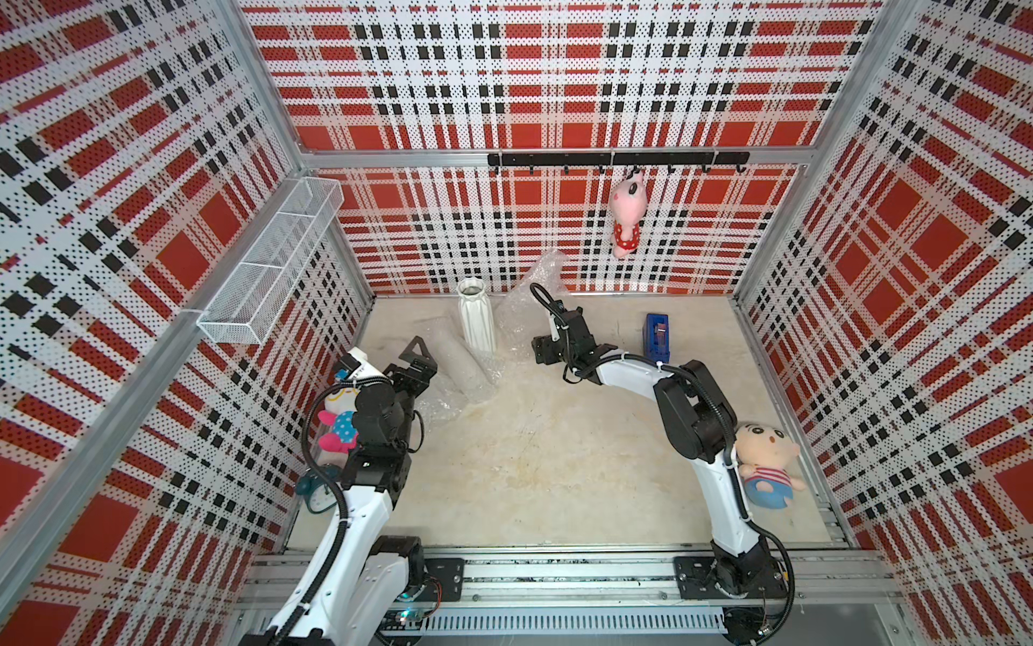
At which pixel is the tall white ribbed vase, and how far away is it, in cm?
(475, 311), 94.2 cm
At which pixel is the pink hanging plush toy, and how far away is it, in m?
(628, 195), 0.917 m
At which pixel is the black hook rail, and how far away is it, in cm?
(708, 159), 90.5 cm
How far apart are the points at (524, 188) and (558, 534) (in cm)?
81.0
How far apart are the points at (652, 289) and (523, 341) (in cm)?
47.8
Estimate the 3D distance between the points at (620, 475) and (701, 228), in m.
0.704
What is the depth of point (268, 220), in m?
0.779
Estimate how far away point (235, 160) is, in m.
0.744
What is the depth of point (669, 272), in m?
1.238
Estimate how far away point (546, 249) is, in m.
1.169
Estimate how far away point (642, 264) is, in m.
1.225
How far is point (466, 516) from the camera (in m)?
0.832
